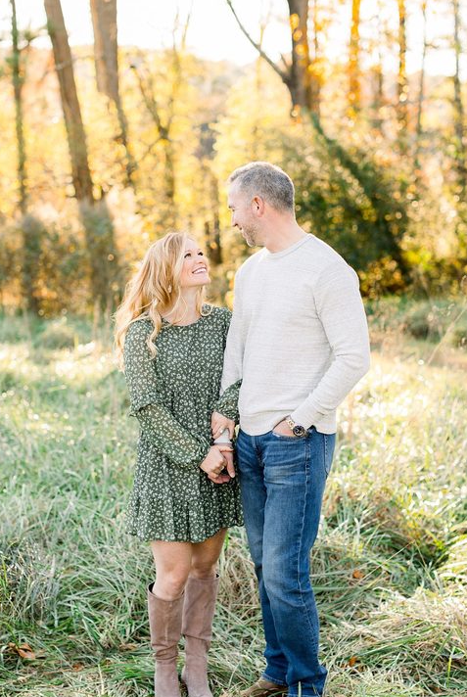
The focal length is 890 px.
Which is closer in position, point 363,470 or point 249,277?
point 249,277

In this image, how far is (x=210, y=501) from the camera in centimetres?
309

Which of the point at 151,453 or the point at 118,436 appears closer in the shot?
the point at 151,453

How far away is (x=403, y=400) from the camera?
19.5 feet

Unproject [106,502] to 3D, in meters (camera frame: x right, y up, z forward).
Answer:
(-0.63, -0.76, 4.43)

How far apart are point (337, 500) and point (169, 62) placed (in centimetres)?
1728

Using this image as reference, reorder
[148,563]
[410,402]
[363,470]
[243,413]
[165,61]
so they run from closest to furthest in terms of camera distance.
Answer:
[243,413]
[148,563]
[363,470]
[410,402]
[165,61]

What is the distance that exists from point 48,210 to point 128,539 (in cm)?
839

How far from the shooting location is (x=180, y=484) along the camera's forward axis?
3060 millimetres

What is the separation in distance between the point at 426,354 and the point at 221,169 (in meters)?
7.86

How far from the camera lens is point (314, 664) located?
3.10 meters

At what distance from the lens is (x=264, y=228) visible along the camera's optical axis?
2.96 m

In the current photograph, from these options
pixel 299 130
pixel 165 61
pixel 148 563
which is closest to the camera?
pixel 148 563

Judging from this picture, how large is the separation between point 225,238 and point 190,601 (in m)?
9.83

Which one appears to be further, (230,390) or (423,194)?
(423,194)

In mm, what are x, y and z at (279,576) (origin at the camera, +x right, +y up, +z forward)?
(150, -744, 2956)

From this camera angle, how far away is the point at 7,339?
30.5ft

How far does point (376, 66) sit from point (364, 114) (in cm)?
223

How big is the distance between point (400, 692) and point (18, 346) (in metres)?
6.05

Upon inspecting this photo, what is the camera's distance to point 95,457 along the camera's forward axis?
16.2 feet

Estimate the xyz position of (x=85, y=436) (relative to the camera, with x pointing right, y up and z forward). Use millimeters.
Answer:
(-865, -511, 5223)

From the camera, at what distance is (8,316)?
10534 mm

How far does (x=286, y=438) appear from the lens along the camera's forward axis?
9.52 ft
